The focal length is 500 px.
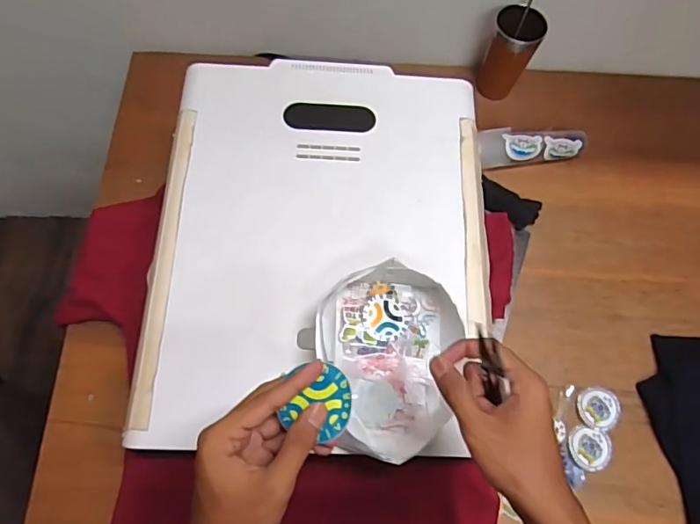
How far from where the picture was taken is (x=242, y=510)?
335 mm

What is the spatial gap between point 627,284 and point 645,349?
0.103 meters

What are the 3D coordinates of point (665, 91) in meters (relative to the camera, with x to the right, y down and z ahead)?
(0.609, -0.329, 0.974)

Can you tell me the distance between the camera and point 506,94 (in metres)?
0.910

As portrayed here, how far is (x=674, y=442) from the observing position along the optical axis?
2.292 feet

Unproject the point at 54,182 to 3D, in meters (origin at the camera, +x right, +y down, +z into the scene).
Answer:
(-1.016, -0.273, 1.730)

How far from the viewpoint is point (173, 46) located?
100.8 centimetres

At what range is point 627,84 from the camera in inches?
37.56

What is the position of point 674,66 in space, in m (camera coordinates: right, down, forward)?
(0.951, -0.574, 1.479)

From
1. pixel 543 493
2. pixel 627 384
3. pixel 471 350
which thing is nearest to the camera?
pixel 543 493

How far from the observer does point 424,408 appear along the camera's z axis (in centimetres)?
54.8

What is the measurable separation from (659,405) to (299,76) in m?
0.690

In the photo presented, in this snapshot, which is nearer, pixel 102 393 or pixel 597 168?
pixel 102 393

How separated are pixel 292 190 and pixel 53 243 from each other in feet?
4.361

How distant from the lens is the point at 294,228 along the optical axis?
2.066 ft

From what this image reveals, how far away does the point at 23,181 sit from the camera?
1.684m

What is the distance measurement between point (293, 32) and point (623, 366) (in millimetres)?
856

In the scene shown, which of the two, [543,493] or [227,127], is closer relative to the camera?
[543,493]

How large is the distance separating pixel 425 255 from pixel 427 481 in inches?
10.85

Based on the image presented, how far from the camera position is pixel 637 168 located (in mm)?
911

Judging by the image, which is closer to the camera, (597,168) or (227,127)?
(227,127)

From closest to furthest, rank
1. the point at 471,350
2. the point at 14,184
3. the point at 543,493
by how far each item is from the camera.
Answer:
the point at 543,493, the point at 471,350, the point at 14,184

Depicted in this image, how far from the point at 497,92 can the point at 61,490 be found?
2.982 ft
